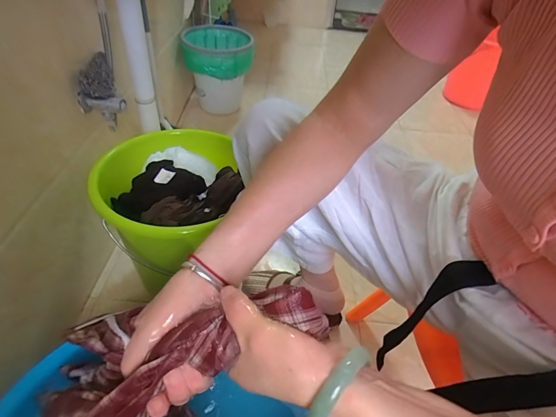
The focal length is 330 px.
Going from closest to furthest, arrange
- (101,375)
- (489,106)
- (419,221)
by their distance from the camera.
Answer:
(489,106) < (101,375) < (419,221)

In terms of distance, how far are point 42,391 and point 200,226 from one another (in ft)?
1.056

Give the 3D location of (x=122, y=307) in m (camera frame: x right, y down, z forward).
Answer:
(-0.351, 0.223, 0.755)

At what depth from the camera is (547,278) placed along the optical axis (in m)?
0.274

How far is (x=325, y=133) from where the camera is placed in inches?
13.77

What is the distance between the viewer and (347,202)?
0.453 meters

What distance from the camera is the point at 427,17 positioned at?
0.808 ft

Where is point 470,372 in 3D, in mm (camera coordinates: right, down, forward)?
(240, 205, 416)

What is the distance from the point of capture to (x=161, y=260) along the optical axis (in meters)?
0.571

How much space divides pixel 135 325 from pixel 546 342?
36.3 centimetres

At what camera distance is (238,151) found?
556 mm

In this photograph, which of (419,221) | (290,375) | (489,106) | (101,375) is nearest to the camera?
(290,375)

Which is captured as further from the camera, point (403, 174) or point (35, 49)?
point (35, 49)

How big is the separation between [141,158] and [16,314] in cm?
34.9

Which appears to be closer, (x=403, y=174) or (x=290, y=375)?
(x=290, y=375)

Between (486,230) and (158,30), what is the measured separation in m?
1.112

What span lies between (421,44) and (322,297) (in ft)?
1.820

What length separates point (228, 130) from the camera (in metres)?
1.390

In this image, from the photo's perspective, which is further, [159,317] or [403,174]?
[403,174]

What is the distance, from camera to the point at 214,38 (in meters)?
1.352

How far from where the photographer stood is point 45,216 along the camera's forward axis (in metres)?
0.594

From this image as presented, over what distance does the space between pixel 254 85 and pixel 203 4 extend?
37.3cm

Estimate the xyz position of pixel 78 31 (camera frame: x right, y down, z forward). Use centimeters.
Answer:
(-45.8, -40.6, 76.6)
